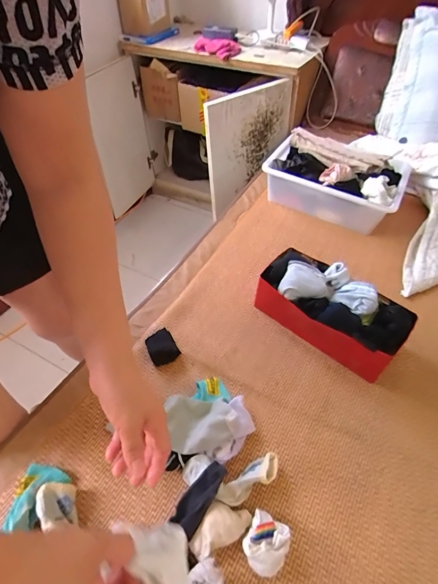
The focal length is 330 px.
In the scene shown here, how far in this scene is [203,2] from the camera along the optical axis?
1408 millimetres

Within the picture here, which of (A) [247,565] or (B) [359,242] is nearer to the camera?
(A) [247,565]

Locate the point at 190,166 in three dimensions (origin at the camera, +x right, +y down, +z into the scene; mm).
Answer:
(-144, -623, 1627)

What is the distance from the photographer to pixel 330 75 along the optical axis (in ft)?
3.90

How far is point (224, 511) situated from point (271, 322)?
362mm

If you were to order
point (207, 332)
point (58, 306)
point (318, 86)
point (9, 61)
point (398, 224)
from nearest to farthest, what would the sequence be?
1. point (9, 61)
2. point (58, 306)
3. point (207, 332)
4. point (398, 224)
5. point (318, 86)

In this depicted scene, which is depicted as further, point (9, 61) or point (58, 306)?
point (58, 306)

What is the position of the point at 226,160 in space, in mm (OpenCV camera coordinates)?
(25, -460, 1153)

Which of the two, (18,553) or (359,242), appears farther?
(359,242)

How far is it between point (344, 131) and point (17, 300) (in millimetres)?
1198

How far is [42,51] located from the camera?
238mm

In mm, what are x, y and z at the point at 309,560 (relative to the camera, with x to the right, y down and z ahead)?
(121, 359, 440)

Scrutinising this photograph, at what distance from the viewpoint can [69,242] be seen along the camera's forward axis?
352mm

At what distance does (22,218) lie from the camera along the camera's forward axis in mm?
515

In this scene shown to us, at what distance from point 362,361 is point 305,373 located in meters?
0.10

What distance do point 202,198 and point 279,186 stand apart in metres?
0.79

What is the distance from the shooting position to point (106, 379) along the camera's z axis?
349 mm

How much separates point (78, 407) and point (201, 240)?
0.48 metres

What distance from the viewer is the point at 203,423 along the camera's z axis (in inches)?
19.87

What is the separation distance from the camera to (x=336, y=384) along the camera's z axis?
1.986 feet

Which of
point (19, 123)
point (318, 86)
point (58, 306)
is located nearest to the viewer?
point (19, 123)

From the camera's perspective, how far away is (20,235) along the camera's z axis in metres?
0.52

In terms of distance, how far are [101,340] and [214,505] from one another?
291mm
